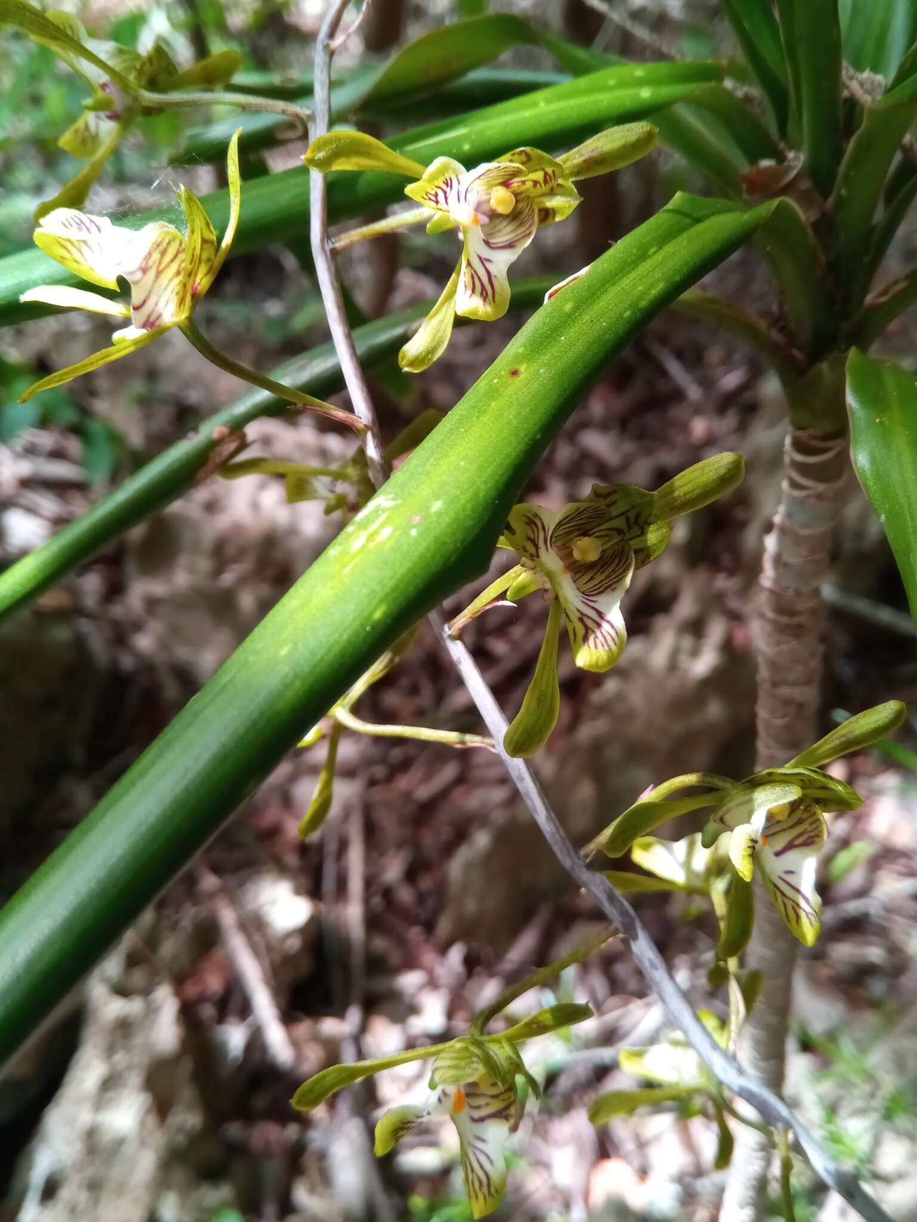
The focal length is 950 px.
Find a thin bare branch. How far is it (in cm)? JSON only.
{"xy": [251, 979], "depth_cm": 33.4}
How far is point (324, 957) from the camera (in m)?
0.36
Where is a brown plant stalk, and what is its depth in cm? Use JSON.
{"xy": [498, 719], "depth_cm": 13.2}
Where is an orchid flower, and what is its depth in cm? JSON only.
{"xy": [480, 212], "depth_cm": 12.7}
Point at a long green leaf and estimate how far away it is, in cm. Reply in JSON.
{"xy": [382, 82], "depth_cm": 20.7}
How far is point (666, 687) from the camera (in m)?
0.37
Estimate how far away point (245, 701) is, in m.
0.10
